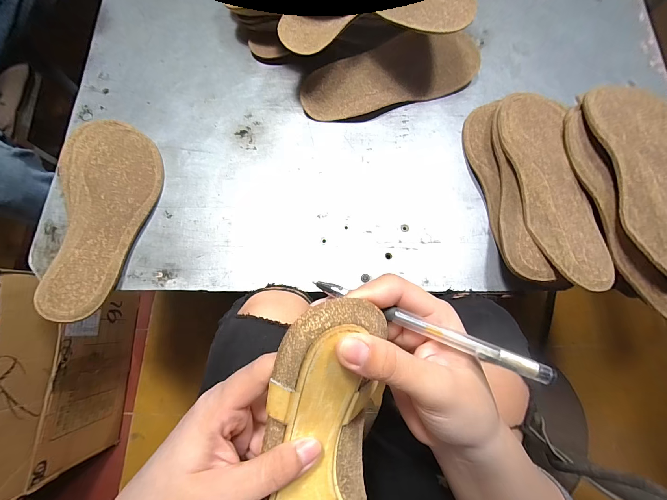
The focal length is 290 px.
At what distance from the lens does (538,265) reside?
30.1 cm

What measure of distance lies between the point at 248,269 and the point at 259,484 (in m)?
0.24

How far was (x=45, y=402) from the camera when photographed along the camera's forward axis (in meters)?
0.51

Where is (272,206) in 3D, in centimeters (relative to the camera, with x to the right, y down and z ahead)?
(-8.1, -5.7, 38.2)

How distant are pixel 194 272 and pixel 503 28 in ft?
1.95

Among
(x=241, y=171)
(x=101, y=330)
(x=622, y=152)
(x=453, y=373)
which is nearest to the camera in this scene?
(x=453, y=373)

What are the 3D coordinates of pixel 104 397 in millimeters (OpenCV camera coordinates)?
(-509, 328, 642)

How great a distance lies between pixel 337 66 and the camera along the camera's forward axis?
0.39 meters

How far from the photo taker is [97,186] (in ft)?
1.14

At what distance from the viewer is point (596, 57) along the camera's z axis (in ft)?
1.46

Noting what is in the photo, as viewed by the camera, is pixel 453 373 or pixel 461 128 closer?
pixel 453 373

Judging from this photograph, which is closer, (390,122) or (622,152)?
(622,152)

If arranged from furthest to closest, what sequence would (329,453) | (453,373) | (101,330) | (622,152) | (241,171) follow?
(101,330), (241,171), (622,152), (329,453), (453,373)

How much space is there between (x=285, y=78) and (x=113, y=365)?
73.6 cm

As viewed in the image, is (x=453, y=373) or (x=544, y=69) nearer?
(x=453, y=373)

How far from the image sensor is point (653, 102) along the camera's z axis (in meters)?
0.31

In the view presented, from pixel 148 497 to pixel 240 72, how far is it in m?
0.49

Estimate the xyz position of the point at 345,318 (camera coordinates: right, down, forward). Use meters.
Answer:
(0.006, 0.035, 0.148)

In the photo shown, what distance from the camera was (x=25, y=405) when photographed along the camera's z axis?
18.72 inches

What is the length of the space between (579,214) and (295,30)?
1.264ft

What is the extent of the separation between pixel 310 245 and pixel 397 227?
117 millimetres

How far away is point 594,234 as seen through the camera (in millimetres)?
298

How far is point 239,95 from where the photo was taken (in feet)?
1.40
